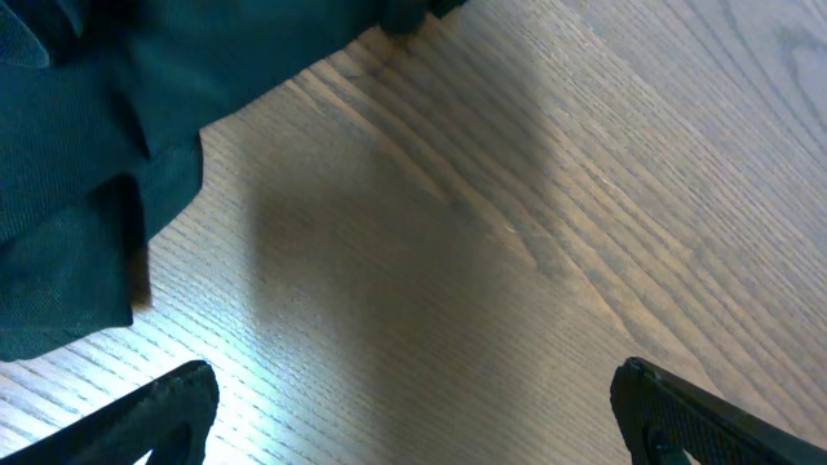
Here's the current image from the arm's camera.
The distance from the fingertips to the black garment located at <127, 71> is 16.0 cm.
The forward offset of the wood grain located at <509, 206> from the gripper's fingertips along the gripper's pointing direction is 13.9 cm.
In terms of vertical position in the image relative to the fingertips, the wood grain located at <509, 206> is further up.
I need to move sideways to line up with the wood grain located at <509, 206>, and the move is 5.0 cm to the right.
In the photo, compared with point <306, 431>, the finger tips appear higher.
